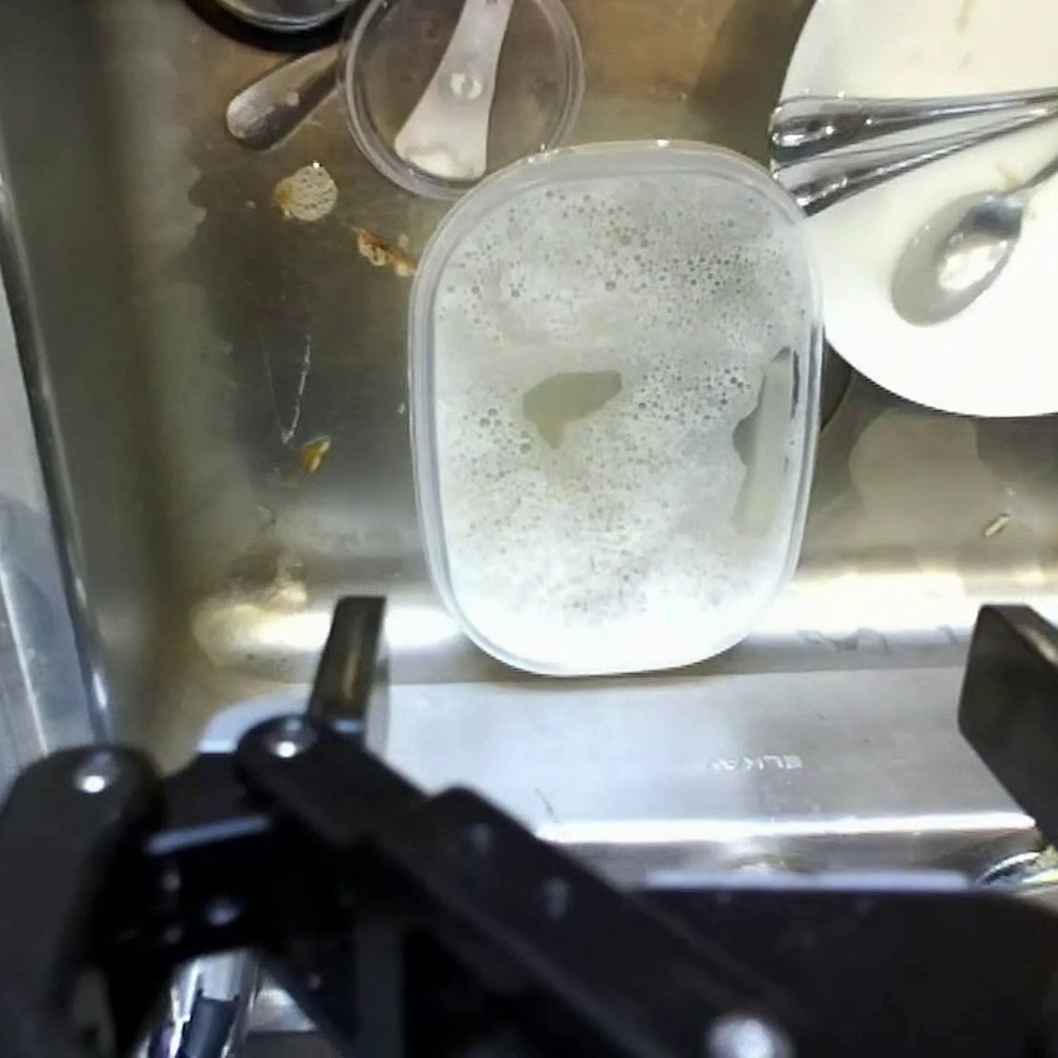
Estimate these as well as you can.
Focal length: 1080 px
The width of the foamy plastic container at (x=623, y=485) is 15.6 centimetres.
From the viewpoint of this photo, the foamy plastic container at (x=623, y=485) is 42.1 centimetres away.
